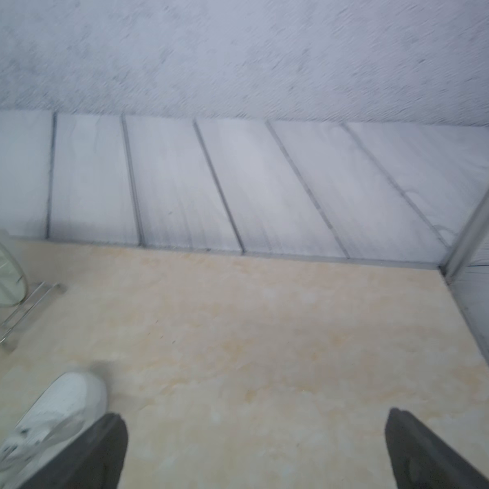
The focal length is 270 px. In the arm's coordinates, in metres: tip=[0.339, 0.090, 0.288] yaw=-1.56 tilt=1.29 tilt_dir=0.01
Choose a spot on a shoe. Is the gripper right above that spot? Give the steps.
Shoe: pixel (71, 404)
Going straight down, the gripper lands: below the picture
Gap right in the picture ≈ -0.217 m
Gap up in the picture ≈ 0.089 m
Picture right, in the arm's axes = (cos(yaw), sin(yaw)) = (cos(-1.56), sin(-1.56)) = (0.011, -1.000)
Picture up, in the arm's axes = (-sin(yaw), cos(yaw)) = (1.000, 0.011)
Move = gap right · picture right + gap up · picture up = -0.217 · (0.011, -1.000) + 0.089 · (1.000, 0.011) = (0.087, 0.218) m
Target = tip + move = (0.339, 0.090) + (0.087, 0.218) = (0.426, 0.308) m
Distance to move = √(0.087² + 0.218²) = 0.235 m
Lined up (within 0.02 m)? 0.235 ≥ 0.02, so no
